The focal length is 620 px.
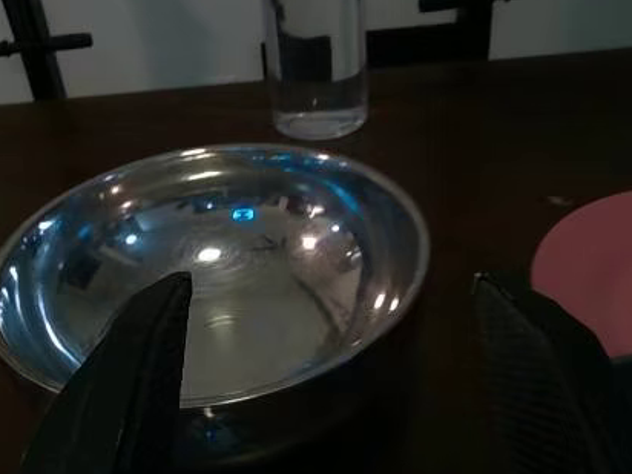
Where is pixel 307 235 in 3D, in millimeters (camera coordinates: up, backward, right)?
(1, -287, -4)

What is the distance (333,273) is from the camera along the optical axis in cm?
27.0

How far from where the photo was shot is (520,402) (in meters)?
0.091

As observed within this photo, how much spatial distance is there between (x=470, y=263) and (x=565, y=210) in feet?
0.243

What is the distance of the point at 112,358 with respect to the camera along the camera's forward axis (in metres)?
0.080

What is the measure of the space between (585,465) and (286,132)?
39.3 centimetres

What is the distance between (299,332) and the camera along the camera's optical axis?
255 millimetres

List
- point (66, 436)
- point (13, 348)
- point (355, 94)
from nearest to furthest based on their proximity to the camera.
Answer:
point (66, 436), point (13, 348), point (355, 94)

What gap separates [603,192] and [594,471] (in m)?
0.316

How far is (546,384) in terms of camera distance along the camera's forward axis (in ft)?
0.272

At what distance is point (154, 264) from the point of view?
0.928 ft

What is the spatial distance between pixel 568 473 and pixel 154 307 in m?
0.058

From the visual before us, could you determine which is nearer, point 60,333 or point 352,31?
point 60,333

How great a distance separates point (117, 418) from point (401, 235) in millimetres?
193

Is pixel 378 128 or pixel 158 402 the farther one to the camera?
pixel 378 128

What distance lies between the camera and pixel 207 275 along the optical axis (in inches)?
11.19

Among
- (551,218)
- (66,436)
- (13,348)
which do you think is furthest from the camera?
(551,218)

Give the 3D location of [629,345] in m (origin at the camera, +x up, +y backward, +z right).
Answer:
(-0.042, -0.254, 0.121)

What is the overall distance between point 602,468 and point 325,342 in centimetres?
18.0

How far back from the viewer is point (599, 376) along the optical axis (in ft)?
0.260

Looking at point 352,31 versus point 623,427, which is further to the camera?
point 352,31

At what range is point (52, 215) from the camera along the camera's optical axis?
26.8 centimetres

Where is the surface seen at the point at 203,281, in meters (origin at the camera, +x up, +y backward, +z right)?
(-0.020, -0.283, -0.051)
